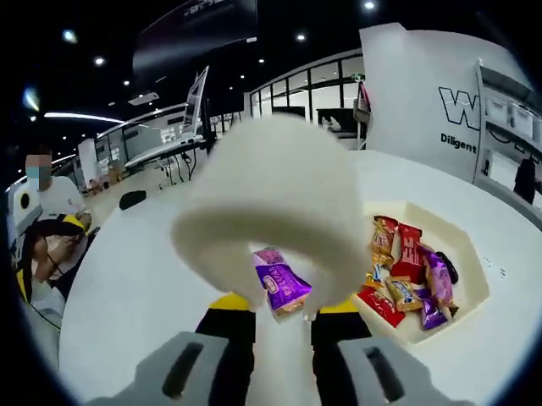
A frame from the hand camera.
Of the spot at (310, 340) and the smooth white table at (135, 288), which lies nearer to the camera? spot at (310, 340)
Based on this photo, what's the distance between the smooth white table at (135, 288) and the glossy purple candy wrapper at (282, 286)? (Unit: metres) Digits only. 0.180
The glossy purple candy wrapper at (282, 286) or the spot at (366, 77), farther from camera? spot at (366, 77)
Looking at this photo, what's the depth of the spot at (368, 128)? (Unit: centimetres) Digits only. 201.9
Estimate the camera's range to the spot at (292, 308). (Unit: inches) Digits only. 5.1
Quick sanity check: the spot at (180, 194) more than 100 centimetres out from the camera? No.
